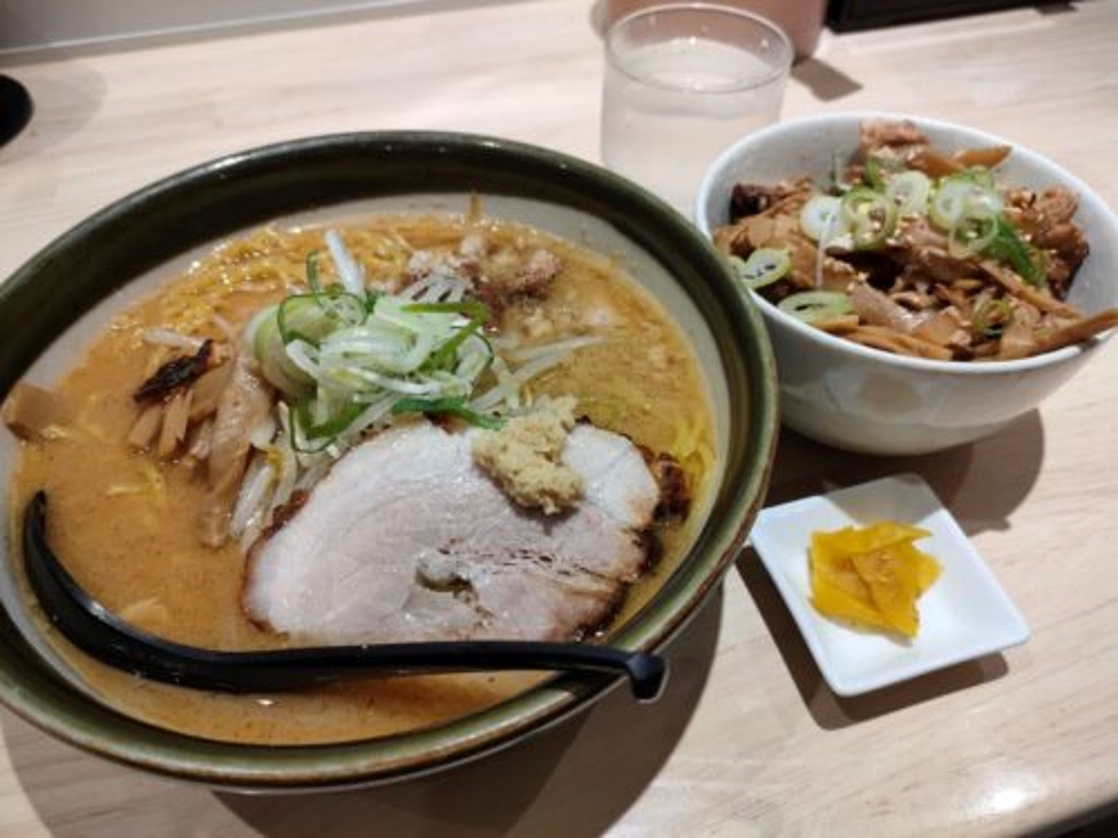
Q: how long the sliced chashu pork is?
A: It comes to about 10.8 cm.
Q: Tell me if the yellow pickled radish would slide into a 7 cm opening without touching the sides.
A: Yes
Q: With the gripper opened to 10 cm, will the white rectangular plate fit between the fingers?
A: Yes
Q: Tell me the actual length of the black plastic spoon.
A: 15.3 cm, roughly.
